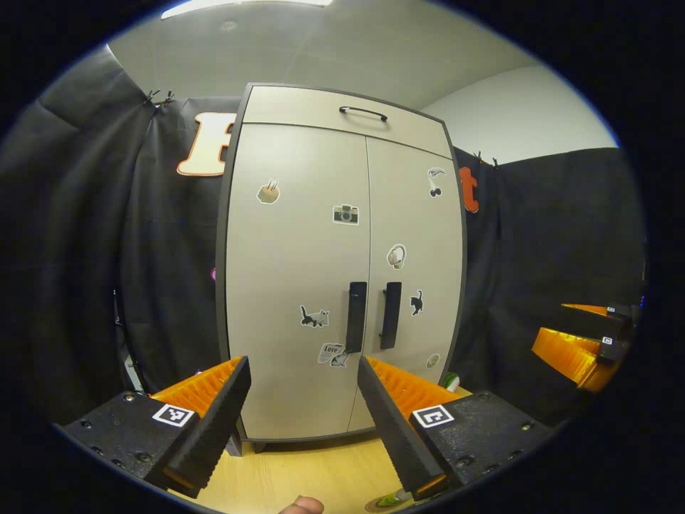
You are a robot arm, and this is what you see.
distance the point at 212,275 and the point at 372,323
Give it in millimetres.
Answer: Roughly 514 millimetres.
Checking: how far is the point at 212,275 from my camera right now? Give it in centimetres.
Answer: 62.5 centimetres or so.
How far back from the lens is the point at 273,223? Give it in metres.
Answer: It's 0.350 metres away.
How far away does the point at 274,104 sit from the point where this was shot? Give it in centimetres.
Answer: 35.3 centimetres, roughly.
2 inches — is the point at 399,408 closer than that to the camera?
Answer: no
